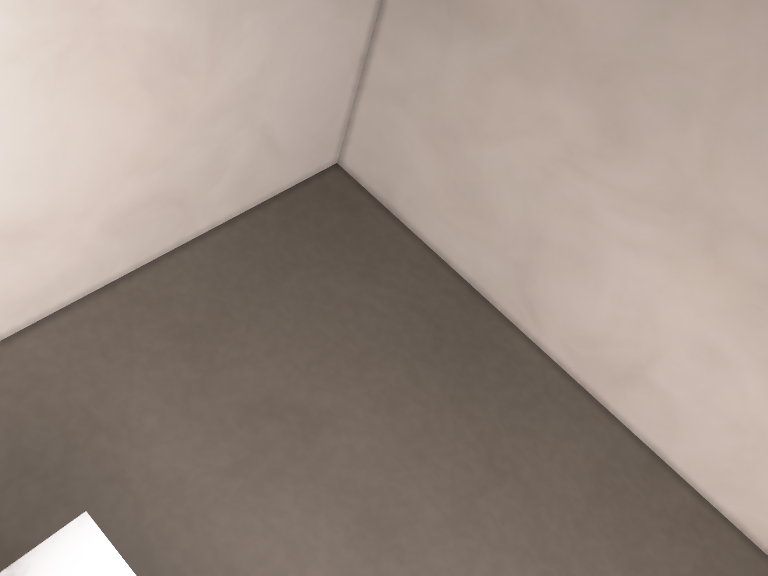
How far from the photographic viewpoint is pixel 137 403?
2.396m

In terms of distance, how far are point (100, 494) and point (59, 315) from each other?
68.2 cm

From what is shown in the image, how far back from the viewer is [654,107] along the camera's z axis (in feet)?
6.936

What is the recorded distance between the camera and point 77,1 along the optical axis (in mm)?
1710

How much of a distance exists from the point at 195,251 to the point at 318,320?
56.4 centimetres

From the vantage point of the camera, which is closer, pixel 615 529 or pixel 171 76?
pixel 171 76

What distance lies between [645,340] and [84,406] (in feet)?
6.419

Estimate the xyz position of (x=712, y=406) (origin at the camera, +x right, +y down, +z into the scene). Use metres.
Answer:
(1.157, 0.417, 2.500)

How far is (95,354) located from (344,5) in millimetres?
1498

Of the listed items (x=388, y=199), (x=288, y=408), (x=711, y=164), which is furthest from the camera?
(x=388, y=199)

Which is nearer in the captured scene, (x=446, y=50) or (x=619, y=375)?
(x=446, y=50)

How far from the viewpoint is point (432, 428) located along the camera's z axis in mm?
2619

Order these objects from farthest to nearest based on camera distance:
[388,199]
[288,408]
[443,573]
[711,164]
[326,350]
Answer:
[388,199], [326,350], [288,408], [443,573], [711,164]

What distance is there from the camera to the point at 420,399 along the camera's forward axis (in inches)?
105.44

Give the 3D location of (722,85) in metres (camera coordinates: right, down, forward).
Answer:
(0.930, -0.556, 1.950)

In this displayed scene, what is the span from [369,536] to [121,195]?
1386 millimetres

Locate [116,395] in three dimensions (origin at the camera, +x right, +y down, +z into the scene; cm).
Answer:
(-90.2, 36.3, 239.4)

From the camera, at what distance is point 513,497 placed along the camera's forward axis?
2.539 metres

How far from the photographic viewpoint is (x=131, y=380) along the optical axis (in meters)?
2.438

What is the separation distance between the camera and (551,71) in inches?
90.31

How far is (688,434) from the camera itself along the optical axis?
2.638 metres

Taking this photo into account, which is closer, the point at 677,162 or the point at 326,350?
the point at 677,162

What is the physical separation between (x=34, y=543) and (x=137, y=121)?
1282mm
